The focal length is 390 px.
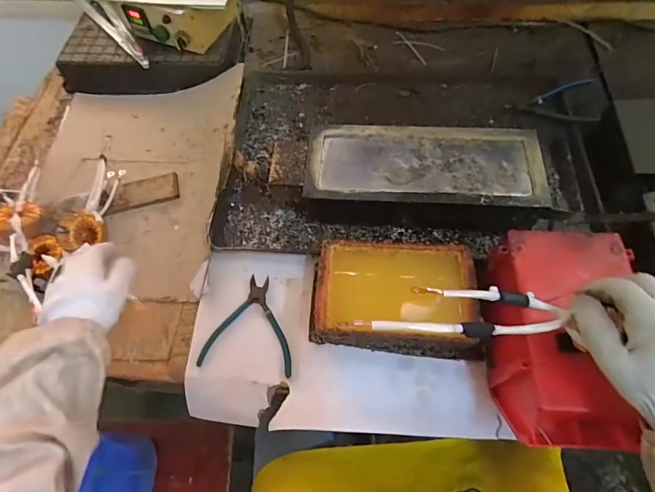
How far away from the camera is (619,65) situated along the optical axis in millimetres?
810

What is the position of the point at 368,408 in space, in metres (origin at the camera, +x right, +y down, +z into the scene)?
(0.052, 0.209, 0.503)

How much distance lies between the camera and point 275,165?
598mm

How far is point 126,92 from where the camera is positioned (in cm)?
80.5

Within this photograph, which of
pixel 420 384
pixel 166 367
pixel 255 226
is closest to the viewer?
pixel 420 384

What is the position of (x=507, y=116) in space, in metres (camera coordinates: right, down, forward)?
(0.331, -0.238, 0.717)

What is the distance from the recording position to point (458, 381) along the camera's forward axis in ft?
1.636

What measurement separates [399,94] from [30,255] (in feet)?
2.256

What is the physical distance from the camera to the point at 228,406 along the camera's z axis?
0.516 meters

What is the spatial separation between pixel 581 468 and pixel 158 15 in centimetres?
159.9

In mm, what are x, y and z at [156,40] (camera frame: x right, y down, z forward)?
(-336, -404, 770)

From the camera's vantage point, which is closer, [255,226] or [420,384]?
[420,384]

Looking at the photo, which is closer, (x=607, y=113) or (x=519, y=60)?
(x=607, y=113)

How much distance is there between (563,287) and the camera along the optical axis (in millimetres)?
447

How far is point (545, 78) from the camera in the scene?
742 mm

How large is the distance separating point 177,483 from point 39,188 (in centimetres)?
55.5

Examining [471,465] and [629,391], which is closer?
[629,391]

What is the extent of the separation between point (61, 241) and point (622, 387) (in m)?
0.716

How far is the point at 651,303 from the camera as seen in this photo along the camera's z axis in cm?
31.8

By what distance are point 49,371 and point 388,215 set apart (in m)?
0.457

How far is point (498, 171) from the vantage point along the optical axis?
0.562 metres

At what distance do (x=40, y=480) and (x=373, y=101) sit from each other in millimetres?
709

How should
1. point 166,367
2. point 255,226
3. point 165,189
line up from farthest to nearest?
point 165,189, point 255,226, point 166,367
